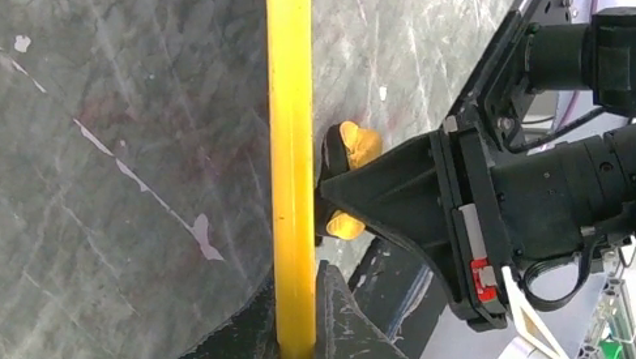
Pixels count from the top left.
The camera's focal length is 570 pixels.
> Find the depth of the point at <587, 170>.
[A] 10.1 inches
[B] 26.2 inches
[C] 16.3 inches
[A]
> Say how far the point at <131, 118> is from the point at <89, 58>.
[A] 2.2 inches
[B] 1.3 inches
[B]
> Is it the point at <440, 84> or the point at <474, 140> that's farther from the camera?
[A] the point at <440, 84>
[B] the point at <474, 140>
[A]
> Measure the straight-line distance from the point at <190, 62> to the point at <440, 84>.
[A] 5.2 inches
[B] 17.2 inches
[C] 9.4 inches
[C]
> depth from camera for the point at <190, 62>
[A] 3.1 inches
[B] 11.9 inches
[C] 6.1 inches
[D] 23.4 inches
[B]
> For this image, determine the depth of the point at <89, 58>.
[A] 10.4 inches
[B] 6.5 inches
[A]
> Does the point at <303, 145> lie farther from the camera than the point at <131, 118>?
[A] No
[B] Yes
[A]
